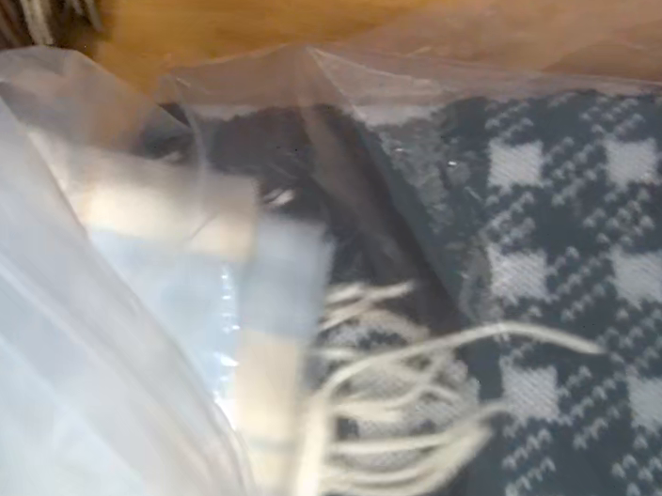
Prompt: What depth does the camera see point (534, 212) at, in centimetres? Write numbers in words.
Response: Twenty-six centimetres

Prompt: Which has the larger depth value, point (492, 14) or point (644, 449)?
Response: Point (492, 14)

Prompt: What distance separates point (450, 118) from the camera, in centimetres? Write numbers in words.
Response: Twenty-seven centimetres

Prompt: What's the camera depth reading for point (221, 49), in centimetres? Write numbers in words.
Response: Thirty-seven centimetres

